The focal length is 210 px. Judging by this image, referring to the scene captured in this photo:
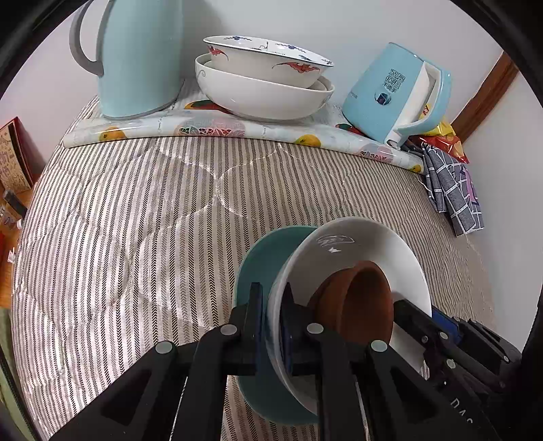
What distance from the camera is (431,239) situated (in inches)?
10.38

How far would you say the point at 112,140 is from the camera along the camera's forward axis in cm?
18.6

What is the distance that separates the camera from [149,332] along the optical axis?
0.13 m

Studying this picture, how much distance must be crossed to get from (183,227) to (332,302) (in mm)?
134

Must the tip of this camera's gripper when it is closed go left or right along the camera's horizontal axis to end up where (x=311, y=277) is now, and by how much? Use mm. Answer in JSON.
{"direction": "right", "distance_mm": 27}

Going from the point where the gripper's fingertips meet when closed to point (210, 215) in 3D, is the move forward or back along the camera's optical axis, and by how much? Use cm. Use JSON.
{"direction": "forward", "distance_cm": 5.1}

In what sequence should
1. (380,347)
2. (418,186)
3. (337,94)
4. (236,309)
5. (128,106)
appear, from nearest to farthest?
(380,347), (236,309), (128,106), (418,186), (337,94)

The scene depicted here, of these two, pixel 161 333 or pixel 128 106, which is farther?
pixel 128 106

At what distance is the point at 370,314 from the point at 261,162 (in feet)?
0.61

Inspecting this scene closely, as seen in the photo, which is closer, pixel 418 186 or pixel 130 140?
pixel 130 140

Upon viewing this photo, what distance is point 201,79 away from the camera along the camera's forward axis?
186 mm

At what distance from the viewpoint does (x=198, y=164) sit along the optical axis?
20.4cm

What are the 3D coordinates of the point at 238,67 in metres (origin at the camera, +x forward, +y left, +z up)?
(0.175, 0.033, 0.187)

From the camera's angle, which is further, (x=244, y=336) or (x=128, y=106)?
(x=128, y=106)

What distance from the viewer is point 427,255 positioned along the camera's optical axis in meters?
0.24

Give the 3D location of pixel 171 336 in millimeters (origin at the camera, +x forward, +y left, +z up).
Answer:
(131, 72, -75)

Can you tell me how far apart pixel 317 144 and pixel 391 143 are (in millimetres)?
171

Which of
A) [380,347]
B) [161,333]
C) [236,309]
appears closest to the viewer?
[380,347]

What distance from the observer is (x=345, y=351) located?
0.06 metres

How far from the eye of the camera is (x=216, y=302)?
152mm

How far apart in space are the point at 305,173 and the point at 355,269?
0.16 meters

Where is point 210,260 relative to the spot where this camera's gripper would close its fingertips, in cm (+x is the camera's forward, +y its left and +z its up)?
(3.4, 4.6, 1.4)

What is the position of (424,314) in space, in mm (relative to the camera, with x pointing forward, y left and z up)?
(104, -105, -54)

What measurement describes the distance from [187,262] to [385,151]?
1.070 feet

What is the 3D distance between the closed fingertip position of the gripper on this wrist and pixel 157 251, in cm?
9.7

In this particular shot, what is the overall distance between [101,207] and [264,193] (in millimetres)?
167

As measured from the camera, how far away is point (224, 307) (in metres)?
0.15
